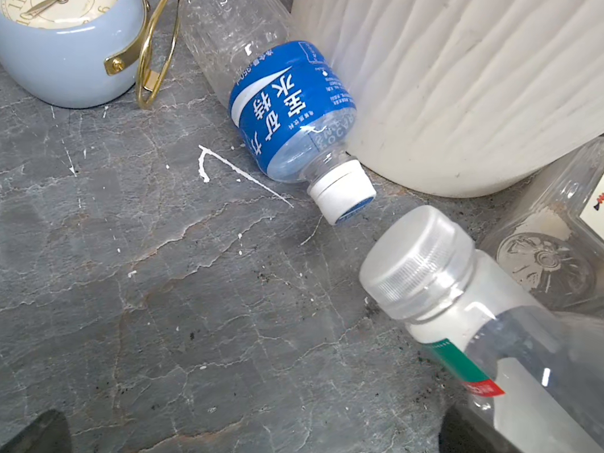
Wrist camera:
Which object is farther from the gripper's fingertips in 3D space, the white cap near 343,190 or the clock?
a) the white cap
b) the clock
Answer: b
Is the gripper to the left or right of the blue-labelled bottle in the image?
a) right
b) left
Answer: b
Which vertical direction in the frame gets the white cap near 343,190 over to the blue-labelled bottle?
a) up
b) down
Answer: a
